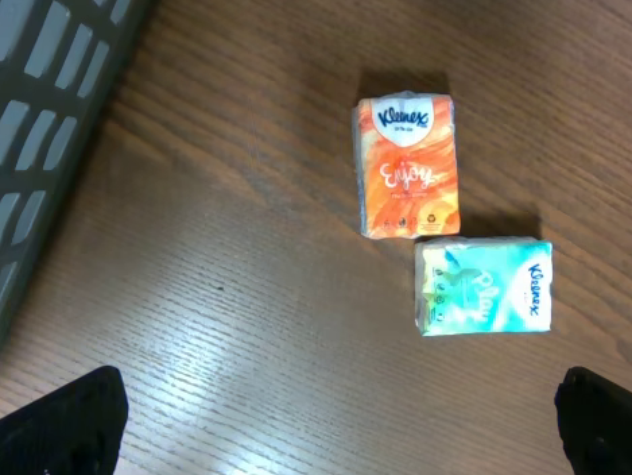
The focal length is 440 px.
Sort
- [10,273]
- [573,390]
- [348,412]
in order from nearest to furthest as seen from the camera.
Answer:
[573,390] < [10,273] < [348,412]

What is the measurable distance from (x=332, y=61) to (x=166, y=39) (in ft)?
0.305

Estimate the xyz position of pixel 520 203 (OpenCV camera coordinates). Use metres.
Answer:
(0.126, -0.021, 0.262)

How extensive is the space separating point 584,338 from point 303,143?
0.216 metres

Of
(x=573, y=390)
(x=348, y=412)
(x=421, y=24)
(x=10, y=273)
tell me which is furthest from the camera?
(x=348, y=412)

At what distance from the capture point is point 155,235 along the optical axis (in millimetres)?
257

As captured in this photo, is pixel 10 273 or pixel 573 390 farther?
pixel 10 273

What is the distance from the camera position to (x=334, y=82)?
0.252 metres

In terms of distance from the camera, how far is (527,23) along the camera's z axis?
0.252 m

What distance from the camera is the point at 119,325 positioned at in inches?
10.27

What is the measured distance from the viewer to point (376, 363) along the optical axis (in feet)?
0.880

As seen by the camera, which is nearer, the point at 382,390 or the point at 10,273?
the point at 10,273

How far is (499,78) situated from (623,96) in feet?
0.263

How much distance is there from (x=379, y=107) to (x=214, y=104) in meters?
0.094

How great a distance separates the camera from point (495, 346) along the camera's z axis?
27.0 cm

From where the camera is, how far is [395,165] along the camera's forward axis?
22.8 cm

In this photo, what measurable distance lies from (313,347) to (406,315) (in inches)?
2.36

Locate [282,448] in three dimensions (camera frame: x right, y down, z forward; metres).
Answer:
(-0.021, 0.131, 0.271)

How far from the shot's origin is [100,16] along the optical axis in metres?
0.186

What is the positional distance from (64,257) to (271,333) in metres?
0.127

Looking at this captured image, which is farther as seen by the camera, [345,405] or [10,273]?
[345,405]

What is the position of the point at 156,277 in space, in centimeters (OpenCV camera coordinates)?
(-9.2, 2.3, 25.9)

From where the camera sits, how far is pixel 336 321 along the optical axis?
0.265 metres
